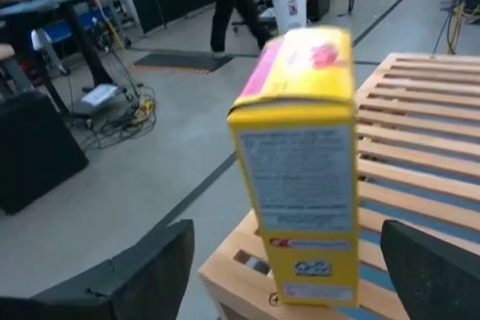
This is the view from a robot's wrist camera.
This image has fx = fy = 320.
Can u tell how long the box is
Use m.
0.141 metres
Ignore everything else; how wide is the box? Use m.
0.042 metres
